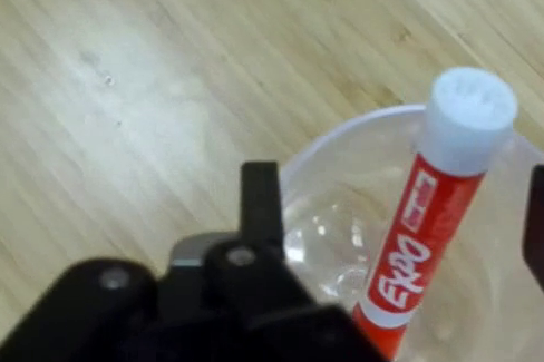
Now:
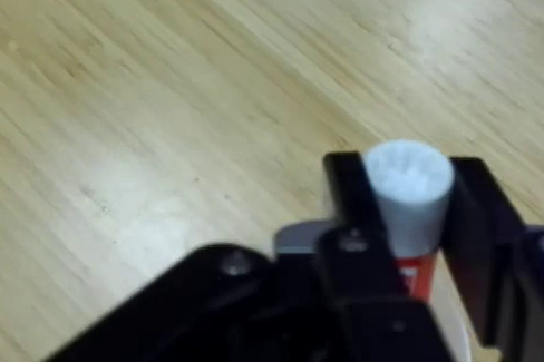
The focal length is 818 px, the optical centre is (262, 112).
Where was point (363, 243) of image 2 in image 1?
on the gripper
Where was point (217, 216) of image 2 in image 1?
[246, 106]
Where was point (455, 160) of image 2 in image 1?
moved
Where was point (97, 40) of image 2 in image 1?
out of view
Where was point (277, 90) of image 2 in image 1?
out of view
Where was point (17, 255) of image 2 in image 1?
out of view
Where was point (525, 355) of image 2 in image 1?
on the gripper
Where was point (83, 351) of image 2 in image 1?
on the gripper
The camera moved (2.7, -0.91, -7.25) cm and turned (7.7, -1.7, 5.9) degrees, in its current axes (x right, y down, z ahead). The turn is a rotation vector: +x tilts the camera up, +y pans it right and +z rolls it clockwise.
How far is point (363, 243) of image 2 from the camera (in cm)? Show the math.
Same point in image 1: it moves with the camera, so can't triangulate
Depth ≈ 12.7 cm
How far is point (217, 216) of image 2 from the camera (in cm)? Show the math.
Same point in image 1: (246, 106)
Lens distortion: small
Without the rotation = (246, 106) rotated by (-7.7, 1.7, -5.9) degrees = (275, 217)
Shift in x = 275 − 217 = 58 px
Pixels from centre = 275 − 262 = 13 px
Depth = (focal length × move right − pixels from centre × move ahead) ÷ shift = (818 × 2.7 − 13 × (-7.25)) ÷ 58 = (2208.6 − (-94.25)) ÷ 58 = 2302.85 ÷ 58 = 39.7 cm
